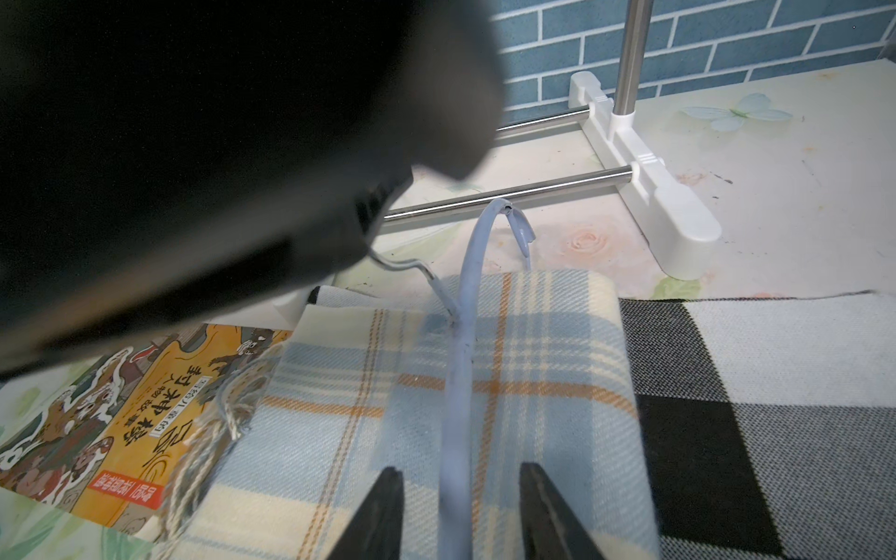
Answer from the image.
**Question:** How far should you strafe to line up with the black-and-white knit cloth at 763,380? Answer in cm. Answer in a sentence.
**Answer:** The lateral shift required before the jaws line up with the black-and-white knit cloth at 763,380 is 20.2 centimeters to the right.

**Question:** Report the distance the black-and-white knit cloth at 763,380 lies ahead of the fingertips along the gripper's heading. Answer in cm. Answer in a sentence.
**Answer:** The along-axis distance from the fingertips to the black-and-white knit cloth at 763,380 works out to 9.9 centimeters.

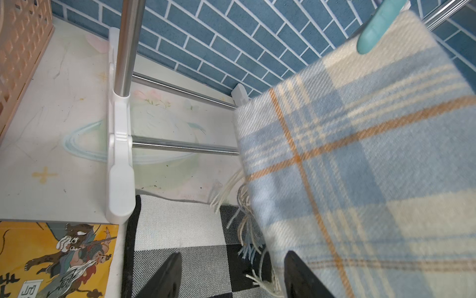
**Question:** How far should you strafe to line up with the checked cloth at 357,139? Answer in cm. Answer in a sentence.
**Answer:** The lateral shift required before the jaws line up with the checked cloth at 357,139 is 10.9 centimeters to the right.

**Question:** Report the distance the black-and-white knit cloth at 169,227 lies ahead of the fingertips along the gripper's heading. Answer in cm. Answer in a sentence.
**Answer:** The along-axis distance from the fingertips to the black-and-white knit cloth at 169,227 works out to 13.9 centimeters.

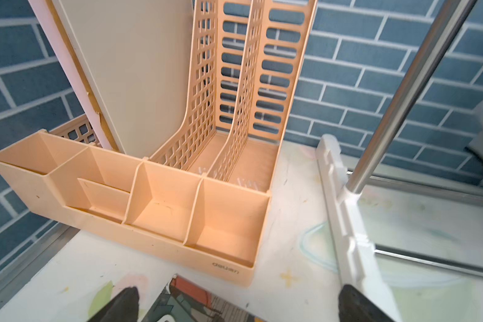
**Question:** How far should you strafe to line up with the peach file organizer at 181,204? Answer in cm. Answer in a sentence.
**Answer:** The lateral shift required before the jaws line up with the peach file organizer at 181,204 is 7.7 centimeters to the left.

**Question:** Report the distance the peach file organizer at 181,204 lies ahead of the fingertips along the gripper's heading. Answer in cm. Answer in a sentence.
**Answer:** The along-axis distance from the fingertips to the peach file organizer at 181,204 works out to 17.3 centimeters.

